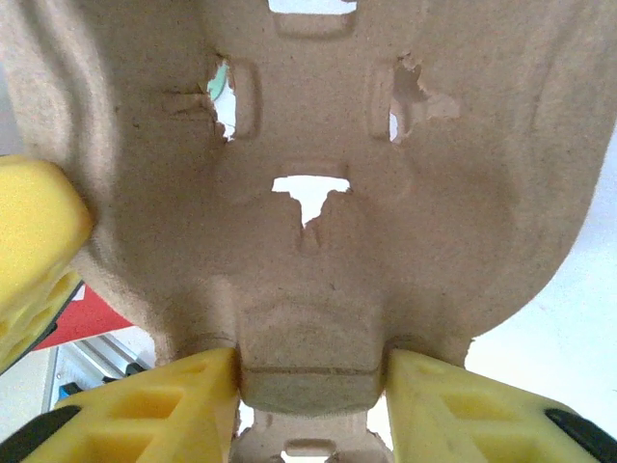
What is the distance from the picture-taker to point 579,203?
0.073 meters

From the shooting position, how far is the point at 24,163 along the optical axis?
0.214ft

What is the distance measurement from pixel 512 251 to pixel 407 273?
0.022 m

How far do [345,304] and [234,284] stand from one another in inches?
0.92

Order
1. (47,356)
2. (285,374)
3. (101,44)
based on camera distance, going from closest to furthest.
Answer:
1. (101,44)
2. (285,374)
3. (47,356)

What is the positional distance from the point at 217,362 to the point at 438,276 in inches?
1.99

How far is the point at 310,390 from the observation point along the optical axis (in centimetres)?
8.3

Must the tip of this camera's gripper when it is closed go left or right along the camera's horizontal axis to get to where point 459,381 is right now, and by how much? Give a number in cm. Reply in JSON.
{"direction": "right", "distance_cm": 2.9}

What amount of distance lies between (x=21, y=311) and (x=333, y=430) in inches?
3.32

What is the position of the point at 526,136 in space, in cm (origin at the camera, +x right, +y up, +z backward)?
(4.2, 1.8, -7.2)

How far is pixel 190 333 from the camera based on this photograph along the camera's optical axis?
8.6cm

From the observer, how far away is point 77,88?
63mm

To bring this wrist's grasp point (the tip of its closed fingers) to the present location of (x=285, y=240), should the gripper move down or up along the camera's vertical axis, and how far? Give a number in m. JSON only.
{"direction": "up", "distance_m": 0.032}

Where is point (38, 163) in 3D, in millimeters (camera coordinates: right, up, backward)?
(-47, 12, -66)

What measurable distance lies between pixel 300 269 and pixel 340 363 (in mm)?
22

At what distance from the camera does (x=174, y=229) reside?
0.266 ft

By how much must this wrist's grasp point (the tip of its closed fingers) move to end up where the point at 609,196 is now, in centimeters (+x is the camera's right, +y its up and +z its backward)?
(19.5, 5.6, -14.9)

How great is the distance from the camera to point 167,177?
0.256ft

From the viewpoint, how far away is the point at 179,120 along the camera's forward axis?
0.253 ft

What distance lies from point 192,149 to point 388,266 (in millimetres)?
49

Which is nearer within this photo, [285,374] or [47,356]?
[285,374]

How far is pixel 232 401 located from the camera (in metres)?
0.086

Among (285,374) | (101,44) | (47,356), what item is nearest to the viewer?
(101,44)

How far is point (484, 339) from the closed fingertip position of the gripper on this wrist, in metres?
0.237

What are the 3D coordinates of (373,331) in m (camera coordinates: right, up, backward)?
(0.014, -0.021, -0.080)

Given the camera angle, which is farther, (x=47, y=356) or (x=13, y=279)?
(x=47, y=356)
